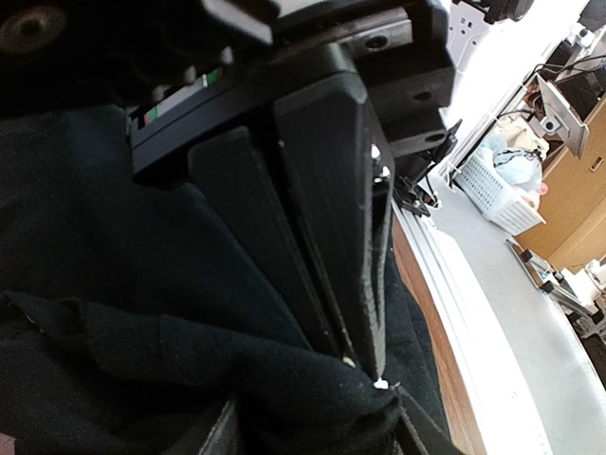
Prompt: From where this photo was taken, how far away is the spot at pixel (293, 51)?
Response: 0.072 m

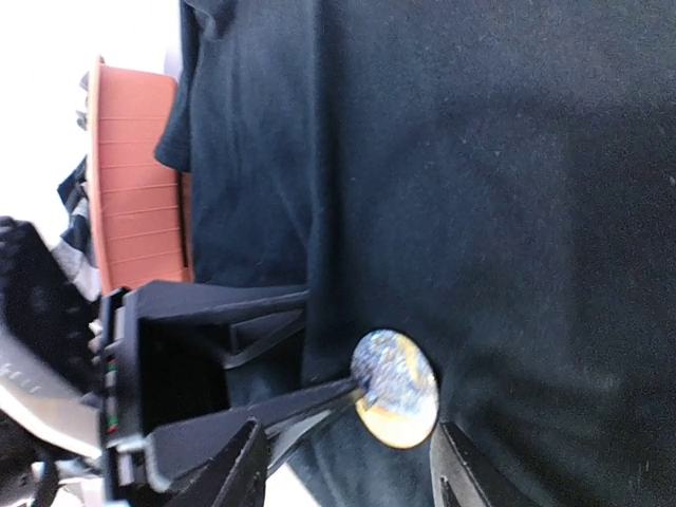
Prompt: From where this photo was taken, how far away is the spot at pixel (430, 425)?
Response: 0.107 m

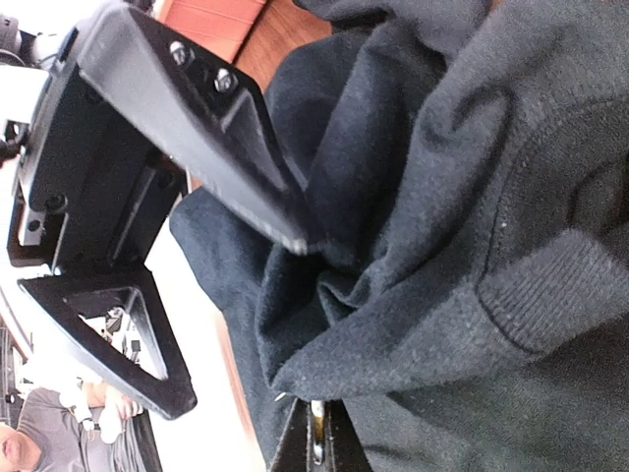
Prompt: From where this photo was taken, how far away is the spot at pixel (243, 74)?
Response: 0.105 m

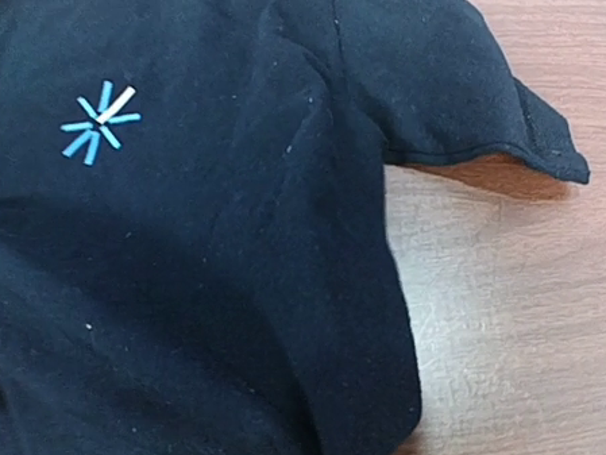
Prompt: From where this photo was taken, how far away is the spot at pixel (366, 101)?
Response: 0.215 m

